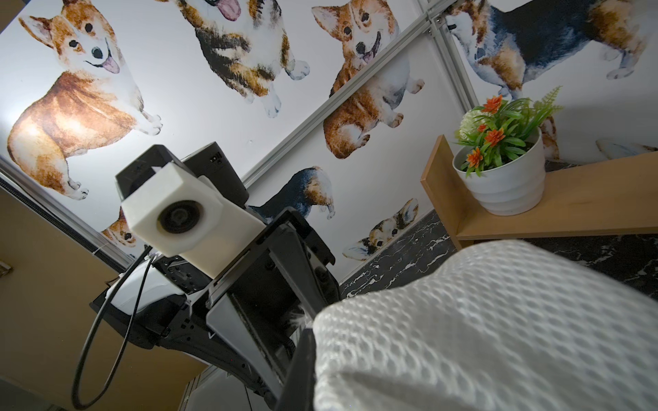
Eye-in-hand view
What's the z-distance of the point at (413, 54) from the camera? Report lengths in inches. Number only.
24.3
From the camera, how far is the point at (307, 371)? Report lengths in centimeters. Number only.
7.2
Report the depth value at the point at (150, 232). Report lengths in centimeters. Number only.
11.7
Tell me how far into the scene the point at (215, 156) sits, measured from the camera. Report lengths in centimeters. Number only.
14.6
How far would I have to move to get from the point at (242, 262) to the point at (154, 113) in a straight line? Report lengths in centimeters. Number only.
59.2
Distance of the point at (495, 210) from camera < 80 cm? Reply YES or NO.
YES
